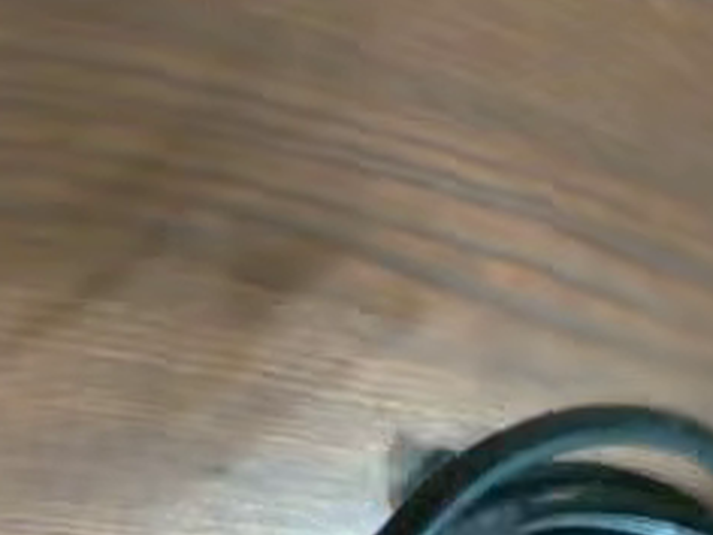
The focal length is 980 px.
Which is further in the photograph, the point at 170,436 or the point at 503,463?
the point at 503,463

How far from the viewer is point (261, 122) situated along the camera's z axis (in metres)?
0.20

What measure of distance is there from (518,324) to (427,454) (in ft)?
0.12

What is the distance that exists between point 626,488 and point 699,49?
112 mm

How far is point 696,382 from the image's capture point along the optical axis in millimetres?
257

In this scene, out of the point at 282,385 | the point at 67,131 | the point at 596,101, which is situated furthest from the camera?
the point at 596,101

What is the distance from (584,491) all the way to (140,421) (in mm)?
115

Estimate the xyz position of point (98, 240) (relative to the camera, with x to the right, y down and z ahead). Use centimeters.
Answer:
(-4.9, -0.5, 18.8)

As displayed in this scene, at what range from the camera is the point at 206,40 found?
0.19m

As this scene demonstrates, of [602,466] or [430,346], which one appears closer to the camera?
[430,346]

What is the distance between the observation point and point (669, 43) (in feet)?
0.78

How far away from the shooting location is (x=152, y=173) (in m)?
0.19

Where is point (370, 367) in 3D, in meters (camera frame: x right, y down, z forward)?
(0.003, 0.022, 0.216)

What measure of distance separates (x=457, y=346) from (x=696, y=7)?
0.10m

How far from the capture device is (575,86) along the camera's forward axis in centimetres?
22.9

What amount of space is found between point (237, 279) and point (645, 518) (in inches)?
5.10

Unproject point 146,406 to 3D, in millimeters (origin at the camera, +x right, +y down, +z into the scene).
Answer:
(-42, 28, 196)

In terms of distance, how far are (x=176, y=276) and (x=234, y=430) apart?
0.04 m

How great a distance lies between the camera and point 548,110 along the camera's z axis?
0.745ft

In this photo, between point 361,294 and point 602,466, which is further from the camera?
point 602,466

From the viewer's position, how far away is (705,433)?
0.857 feet

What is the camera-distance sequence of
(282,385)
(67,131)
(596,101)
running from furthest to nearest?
(596,101) > (282,385) > (67,131)

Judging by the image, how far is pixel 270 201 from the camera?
7.93 inches
